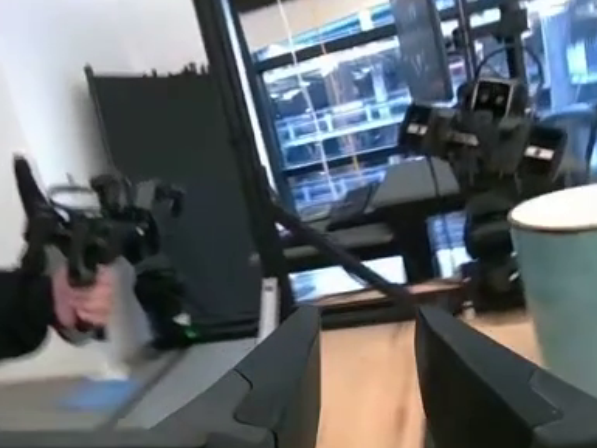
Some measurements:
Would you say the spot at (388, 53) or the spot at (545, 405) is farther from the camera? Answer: the spot at (388, 53)
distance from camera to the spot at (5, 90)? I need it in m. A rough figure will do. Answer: approx. 2.8 meters
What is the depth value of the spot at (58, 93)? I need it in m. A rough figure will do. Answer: approx. 3.0 meters
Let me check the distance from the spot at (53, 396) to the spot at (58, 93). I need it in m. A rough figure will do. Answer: approx. 1.8 meters
